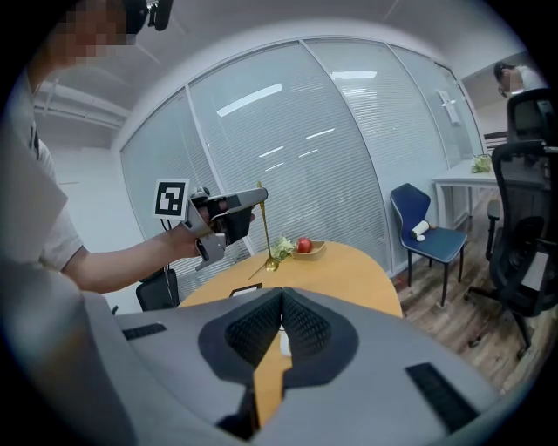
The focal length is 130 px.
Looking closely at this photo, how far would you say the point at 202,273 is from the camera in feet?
3.49

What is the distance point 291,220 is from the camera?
921 mm

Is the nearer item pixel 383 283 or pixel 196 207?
pixel 196 207

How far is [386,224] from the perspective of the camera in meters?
0.90

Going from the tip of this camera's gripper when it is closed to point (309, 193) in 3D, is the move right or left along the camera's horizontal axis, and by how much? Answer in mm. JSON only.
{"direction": "right", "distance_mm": 203}

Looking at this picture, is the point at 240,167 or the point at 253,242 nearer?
the point at 240,167

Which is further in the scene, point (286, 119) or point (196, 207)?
point (286, 119)

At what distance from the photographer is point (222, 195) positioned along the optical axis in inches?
7.58

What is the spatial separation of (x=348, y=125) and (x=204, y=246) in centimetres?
111.0

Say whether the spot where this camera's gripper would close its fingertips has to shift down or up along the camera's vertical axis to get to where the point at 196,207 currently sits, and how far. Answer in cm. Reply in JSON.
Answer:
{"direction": "up", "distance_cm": 7.6}

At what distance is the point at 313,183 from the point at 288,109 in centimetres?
56.7

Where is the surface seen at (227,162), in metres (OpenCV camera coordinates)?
(-0.385, -0.431, 0.850)

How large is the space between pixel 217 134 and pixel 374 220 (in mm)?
1354

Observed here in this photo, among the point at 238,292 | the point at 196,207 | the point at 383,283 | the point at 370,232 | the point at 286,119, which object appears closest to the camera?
the point at 196,207

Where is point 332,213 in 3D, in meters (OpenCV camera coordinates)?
(0.366, -0.064, 0.901)

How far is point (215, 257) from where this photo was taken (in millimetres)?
199

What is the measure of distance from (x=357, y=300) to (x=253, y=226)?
789mm

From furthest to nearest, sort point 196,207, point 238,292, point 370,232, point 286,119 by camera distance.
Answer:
point 370,232 > point 286,119 > point 238,292 > point 196,207

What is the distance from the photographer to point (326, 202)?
88.6 centimetres

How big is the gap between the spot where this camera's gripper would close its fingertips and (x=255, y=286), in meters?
0.49

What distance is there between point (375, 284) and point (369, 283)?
1.8cm

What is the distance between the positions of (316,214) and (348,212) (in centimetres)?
23.7

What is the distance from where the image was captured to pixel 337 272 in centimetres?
43.4

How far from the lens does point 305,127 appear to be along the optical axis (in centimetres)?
78.1

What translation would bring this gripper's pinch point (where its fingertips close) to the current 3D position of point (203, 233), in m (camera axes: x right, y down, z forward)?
(-0.108, -0.038, 0.071)

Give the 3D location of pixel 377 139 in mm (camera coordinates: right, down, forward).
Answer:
(727, -625, 759)

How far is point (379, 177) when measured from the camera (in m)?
0.82
